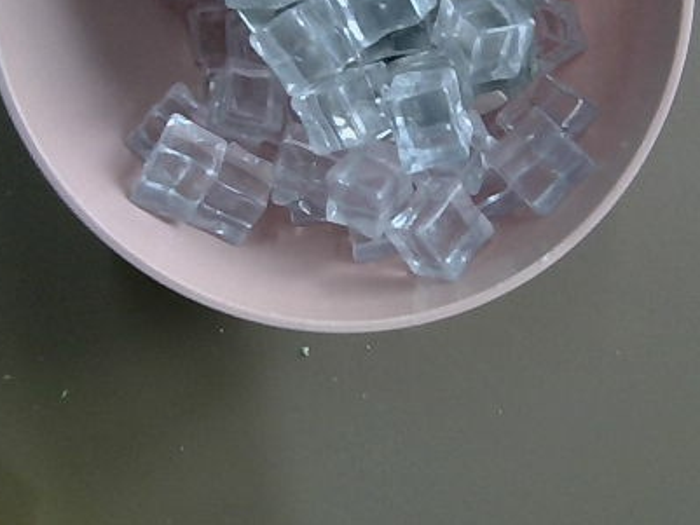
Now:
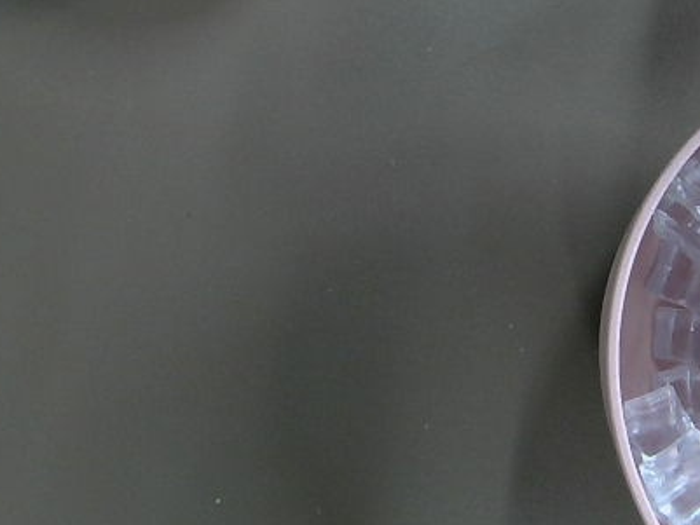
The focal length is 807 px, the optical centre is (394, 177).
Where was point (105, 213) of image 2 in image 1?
out of view
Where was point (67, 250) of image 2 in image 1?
out of view
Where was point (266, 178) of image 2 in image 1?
out of view
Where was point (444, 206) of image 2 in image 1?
out of view
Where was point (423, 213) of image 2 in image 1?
out of view
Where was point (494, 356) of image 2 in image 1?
hidden
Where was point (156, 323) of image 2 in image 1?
out of view
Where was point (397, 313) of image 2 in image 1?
out of view
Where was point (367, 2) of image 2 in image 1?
out of view
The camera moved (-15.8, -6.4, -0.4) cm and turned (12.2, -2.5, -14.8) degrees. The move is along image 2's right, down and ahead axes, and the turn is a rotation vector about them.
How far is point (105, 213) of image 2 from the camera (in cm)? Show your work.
Match in image 1: out of view, so can't triangulate
Depth ≈ 33.8 cm
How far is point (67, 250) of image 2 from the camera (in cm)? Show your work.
Match in image 1: out of view, so can't triangulate
Depth ≈ 33.6 cm
